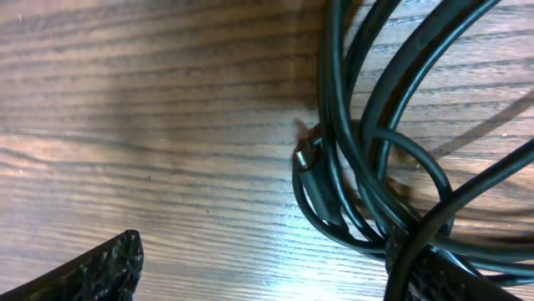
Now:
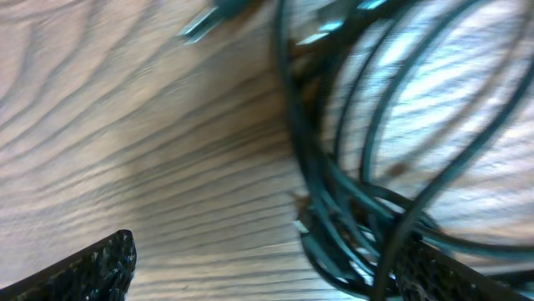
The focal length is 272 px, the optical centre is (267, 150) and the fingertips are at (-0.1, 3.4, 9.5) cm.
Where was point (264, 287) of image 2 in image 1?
[241, 193]
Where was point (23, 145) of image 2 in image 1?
out of view
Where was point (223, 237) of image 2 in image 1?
[208, 123]
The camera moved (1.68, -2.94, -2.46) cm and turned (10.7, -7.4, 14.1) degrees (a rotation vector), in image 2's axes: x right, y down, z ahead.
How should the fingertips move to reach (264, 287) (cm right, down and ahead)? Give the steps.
In image 1: (241, 193)
Lens distortion: small
Without the rotation = (241, 193) rotated by (-10.7, 7.4, -14.1) degrees = (294, 248)
Disparity in y = 248 - 287 = -39 px
Pixels from centre = 248 - 150 = 98 px
Depth = (focal length · move down - pixels from centre · move ahead) / disparity = (272 · (-2.94) - 98 · (-2.46)) / (-39) = (-799.68 - (-241.08)) / (-39) = -558.6 / (-39) = 14.3 cm
Right of the camera = (x - centre x) · depth / focal length = (264 - 267) · 14.3 / 272 = -0.2 cm
Down from the camera = (y - centre y) · depth / focal length = (287 - 150) · 14.3 / 272 = 7.2 cm
From the fingertips = (right, down, depth) - fingertips = (-0.2, 7.2, 14.3) - (-0.1, 3.4, 9.5) = (-0.1, 3.8, 4.8) cm
Between the fingers? no
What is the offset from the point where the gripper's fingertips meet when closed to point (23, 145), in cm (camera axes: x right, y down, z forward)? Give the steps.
In image 1: out of view, so can't triangulate
Depth ≈ 13.1 cm
Right of the camera ≈ -11.9 cm
Down from the camera ≈ -0.3 cm
From the fingertips = (right, down, depth) - fingertips = (-11.9, -0.3, 13.1) - (-0.1, 3.4, 9.5) = (-11.8, -3.7, 3.6) cm
Between the fingers? no
